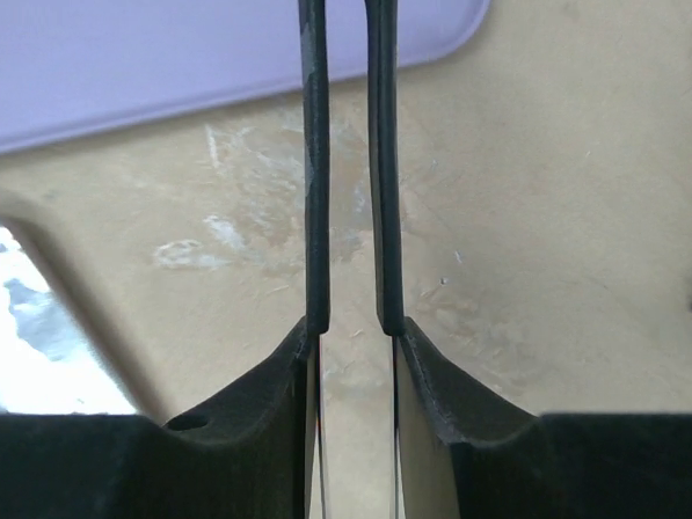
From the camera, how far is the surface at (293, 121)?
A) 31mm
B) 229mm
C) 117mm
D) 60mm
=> B) 229mm
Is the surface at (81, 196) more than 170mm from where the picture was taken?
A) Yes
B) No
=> A) Yes
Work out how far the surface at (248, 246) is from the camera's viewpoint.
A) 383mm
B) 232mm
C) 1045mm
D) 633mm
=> B) 232mm
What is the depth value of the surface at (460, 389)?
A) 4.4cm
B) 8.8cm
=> B) 8.8cm
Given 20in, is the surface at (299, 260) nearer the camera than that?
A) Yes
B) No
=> A) Yes
